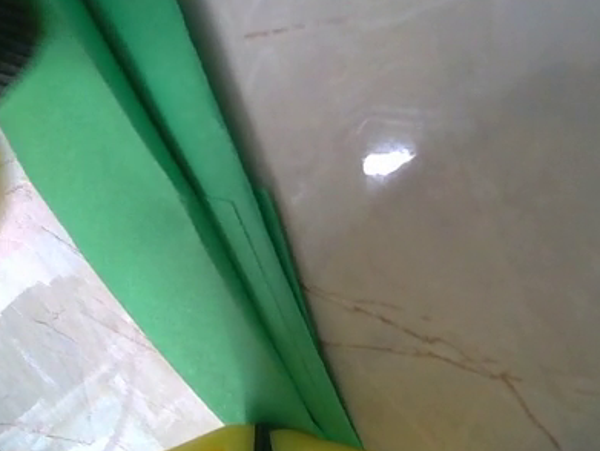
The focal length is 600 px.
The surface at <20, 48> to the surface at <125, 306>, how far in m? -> Best guess: 0.042 meters.
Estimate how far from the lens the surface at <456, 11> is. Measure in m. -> 0.042 meters from the camera.
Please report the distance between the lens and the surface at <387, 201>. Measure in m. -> Depth: 0.055 meters.
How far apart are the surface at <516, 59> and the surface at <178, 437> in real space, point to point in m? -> ~0.104 meters
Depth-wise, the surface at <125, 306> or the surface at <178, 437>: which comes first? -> Pretty sure it's the surface at <125, 306>.
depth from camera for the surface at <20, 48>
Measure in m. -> Roughly 0.064 meters from the viewpoint.
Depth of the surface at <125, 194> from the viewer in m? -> Maybe 0.073 meters.
